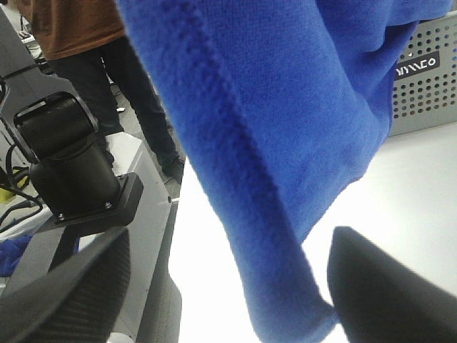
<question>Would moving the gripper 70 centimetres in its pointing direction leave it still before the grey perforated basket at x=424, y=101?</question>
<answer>no</answer>
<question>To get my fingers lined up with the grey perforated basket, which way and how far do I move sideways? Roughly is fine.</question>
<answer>right: 25 centimetres</answer>
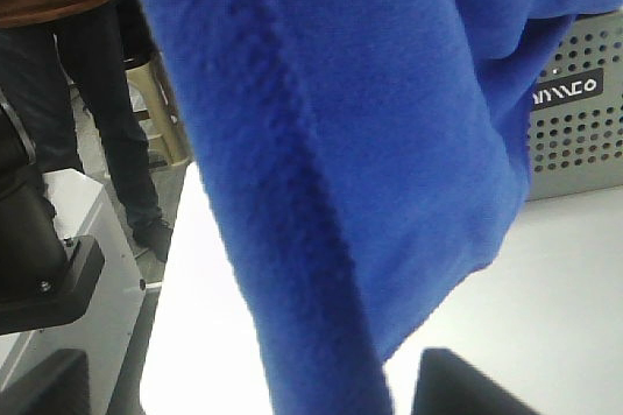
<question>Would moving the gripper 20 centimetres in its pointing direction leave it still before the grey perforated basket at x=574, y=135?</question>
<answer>yes</answer>
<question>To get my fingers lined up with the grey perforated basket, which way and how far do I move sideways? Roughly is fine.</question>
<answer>right: 25 centimetres</answer>
